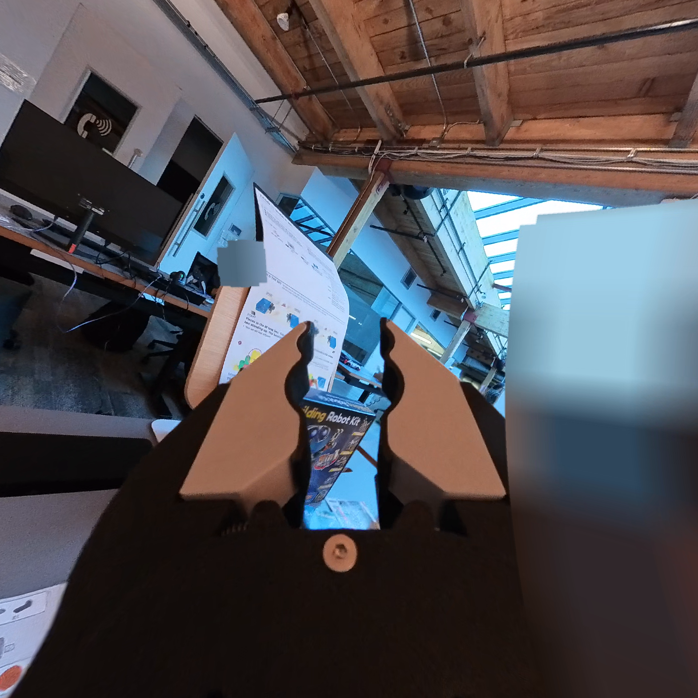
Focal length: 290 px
In this image, the depth of the point at (560, 12) is roughly 1.85 m.
Looking through the camera, the wooden stand at (211, 351) is about 0.44 m away.
Relative to the camera, the printed sheet at (298, 302) is deeper than the booklet page at (22, 634) by 0.34 m.
In this image, the depth of the point at (61, 393) is roughly 1.56 m.
The blue kit box at (334, 445) appears at a camera distance of 0.56 m.
Between the point at (230, 198) and the point at (95, 97), the one that comes first in depth is the point at (95, 97).
